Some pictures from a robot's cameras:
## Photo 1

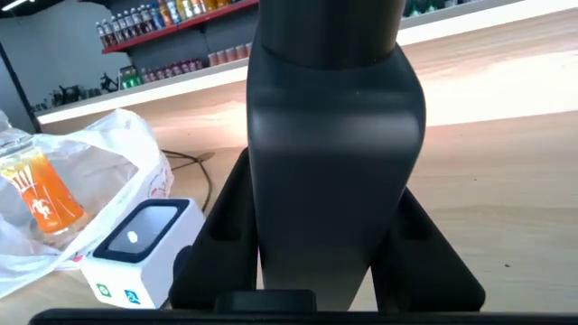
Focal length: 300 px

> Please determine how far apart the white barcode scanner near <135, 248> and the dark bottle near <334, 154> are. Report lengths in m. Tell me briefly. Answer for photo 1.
Roughly 0.316 m in a straight line.
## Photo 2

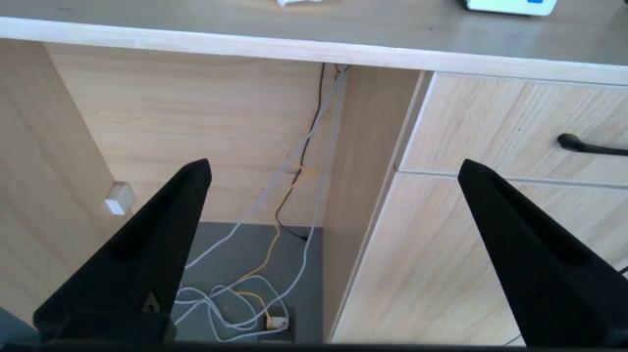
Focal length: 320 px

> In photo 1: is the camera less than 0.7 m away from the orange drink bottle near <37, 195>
yes
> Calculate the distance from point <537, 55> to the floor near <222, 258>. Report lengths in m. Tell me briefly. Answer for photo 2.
They're about 1.110 m apart.
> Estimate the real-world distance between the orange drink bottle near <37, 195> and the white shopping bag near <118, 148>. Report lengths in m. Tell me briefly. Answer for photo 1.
Approximately 0.160 m.
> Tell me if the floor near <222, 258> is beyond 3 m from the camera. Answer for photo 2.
no
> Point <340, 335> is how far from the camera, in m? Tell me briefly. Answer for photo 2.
0.794 m.
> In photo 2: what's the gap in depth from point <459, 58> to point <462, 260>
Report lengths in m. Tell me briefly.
0.249 m farther.
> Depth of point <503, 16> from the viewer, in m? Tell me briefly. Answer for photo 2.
Point <503, 16> sits about 0.356 m away.
